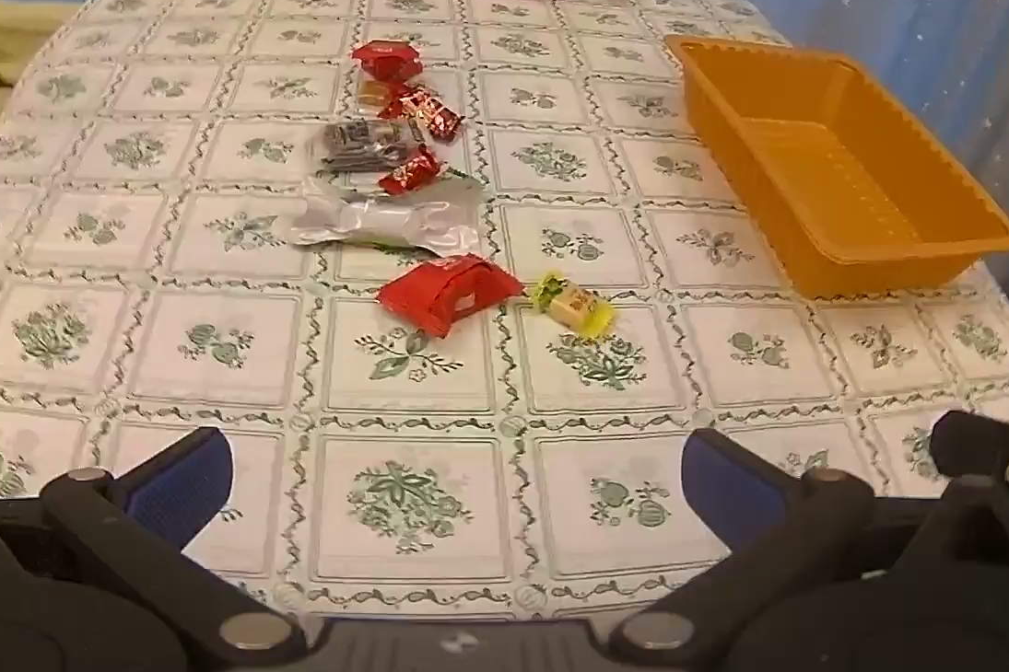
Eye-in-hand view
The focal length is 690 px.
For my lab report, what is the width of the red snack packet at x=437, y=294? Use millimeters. Roughly 34 millimeters.
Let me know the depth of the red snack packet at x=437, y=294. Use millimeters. Roughly 360 millimeters.
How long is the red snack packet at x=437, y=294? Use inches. Roughly 2.3 inches.
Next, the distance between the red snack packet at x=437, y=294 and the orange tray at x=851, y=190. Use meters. Roughly 0.390 meters.
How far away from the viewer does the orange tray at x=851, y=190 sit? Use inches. Roughly 20.4 inches.
